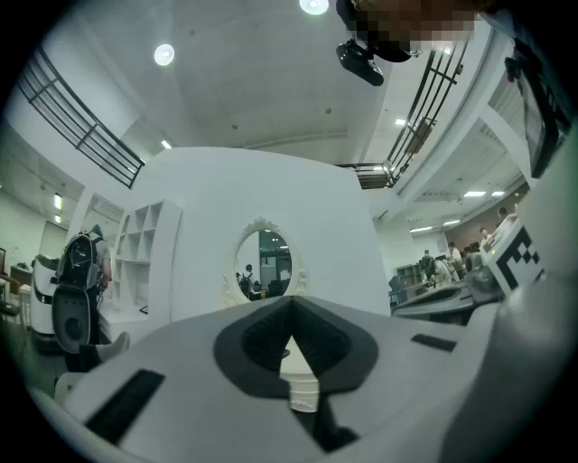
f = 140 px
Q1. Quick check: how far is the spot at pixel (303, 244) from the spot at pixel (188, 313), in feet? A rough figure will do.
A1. 4

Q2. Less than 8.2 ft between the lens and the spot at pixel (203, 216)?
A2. Yes

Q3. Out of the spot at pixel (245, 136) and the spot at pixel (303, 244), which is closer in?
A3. spot at pixel (303, 244)

